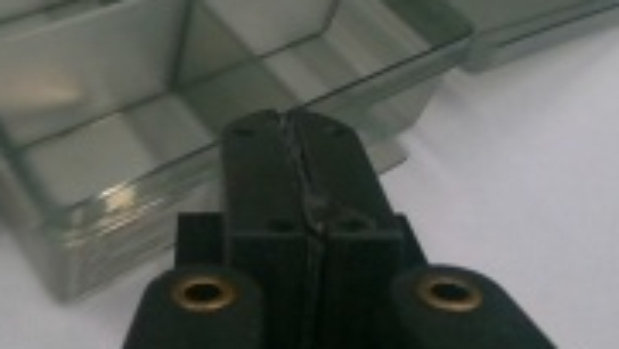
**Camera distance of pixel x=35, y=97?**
18.1 centimeters

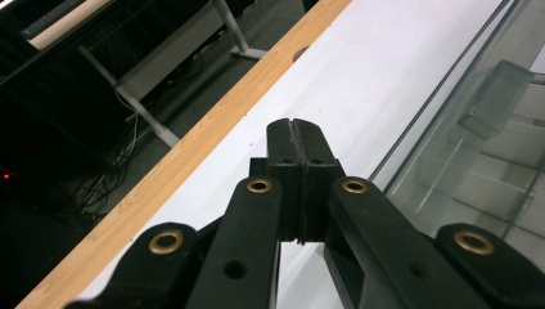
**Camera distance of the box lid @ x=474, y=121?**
20.1 centimeters

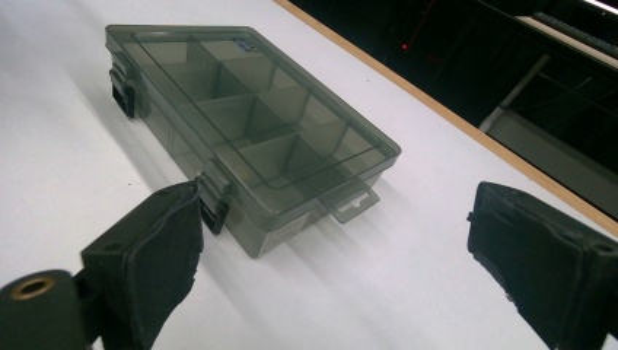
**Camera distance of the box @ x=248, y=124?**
25.3 centimeters

